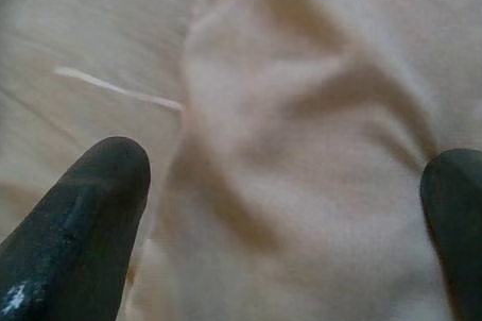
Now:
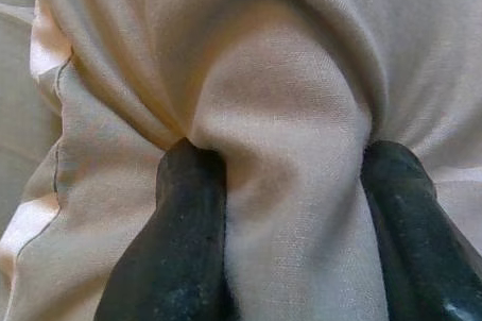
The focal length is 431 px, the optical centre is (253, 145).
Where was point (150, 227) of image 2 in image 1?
on the gripper
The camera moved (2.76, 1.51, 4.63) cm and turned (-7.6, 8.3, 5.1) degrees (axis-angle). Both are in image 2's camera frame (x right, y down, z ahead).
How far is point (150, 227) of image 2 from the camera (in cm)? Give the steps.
Match in image 1: it moves with the camera, so can't triangulate
Estimated depth ≈ 6.7 cm
